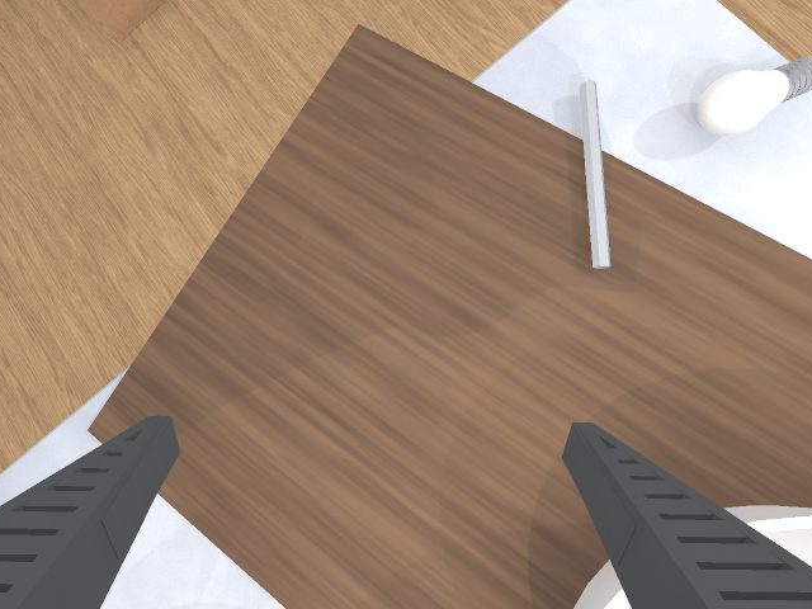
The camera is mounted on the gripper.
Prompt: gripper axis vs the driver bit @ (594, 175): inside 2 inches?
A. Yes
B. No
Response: B

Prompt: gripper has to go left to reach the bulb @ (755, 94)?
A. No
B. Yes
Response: A

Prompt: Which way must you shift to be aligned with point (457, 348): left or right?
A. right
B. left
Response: A

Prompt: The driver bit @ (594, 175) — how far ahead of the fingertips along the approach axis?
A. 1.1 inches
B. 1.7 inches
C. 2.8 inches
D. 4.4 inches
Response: D

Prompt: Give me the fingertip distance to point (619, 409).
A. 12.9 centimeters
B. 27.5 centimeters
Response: A

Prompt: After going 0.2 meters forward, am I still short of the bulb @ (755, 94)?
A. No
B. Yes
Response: A

